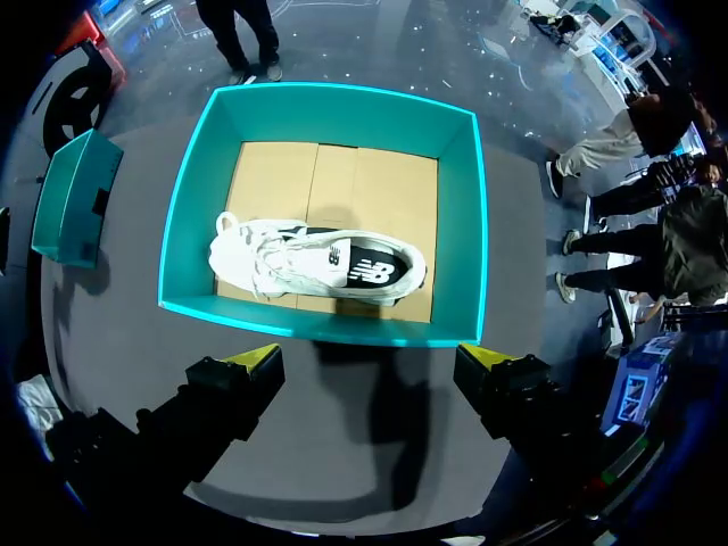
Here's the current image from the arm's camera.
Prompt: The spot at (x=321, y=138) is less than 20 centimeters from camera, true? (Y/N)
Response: N

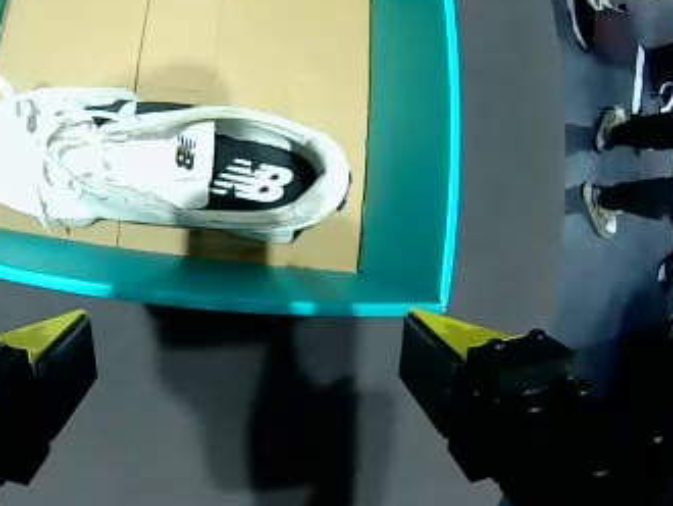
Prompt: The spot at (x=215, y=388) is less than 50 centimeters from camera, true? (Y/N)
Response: Y

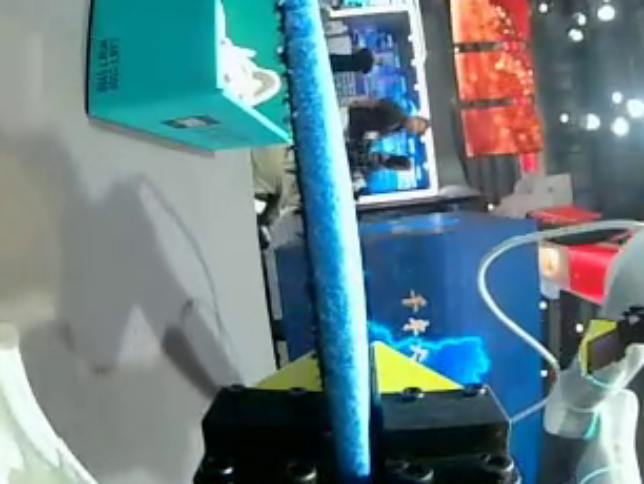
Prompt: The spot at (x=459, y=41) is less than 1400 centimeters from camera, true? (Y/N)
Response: Y

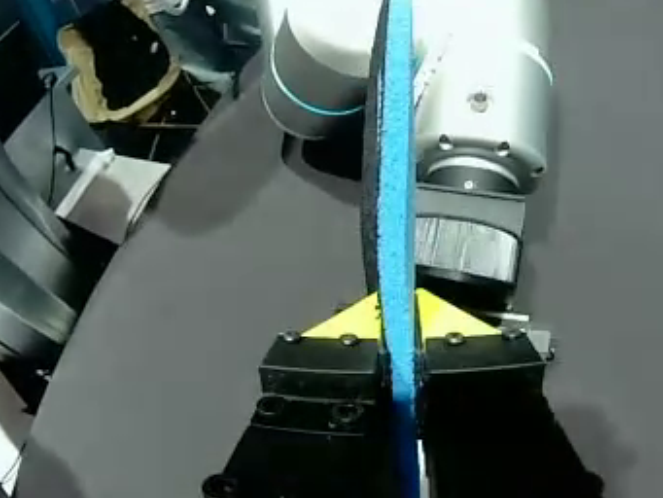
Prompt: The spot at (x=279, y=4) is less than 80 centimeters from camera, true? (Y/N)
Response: Y

